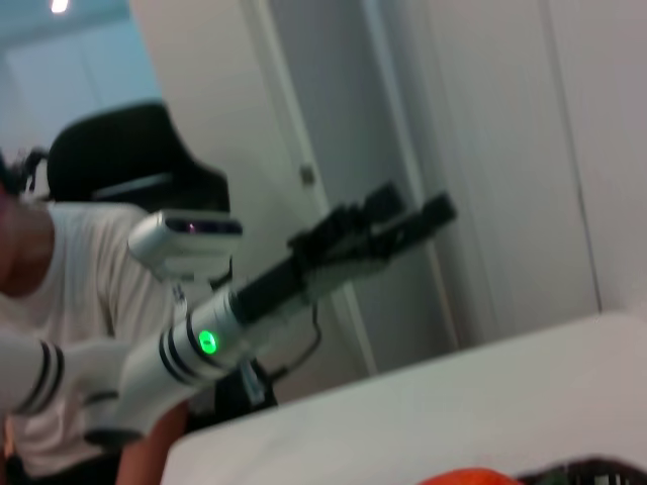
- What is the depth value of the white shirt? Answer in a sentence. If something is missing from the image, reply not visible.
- The white shirt lies at roughly 0.916 m from the camera.
